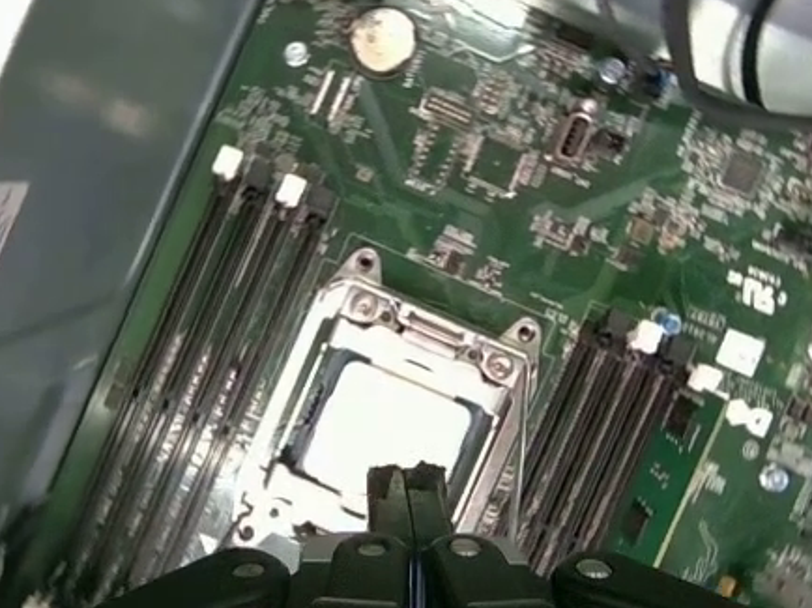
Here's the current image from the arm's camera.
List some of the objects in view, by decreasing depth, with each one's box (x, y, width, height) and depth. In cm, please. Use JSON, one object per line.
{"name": "black RAM slot", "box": [112, 210, 178, 383], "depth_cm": 23.6}
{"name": "black RAM slot", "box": [73, 165, 196, 437], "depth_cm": 23.4}
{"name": "black RAM slot", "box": [518, 318, 161, 254], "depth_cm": 23.4}
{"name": "silver coin cell battery", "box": [350, 6, 67, 71], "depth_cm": 23.2}

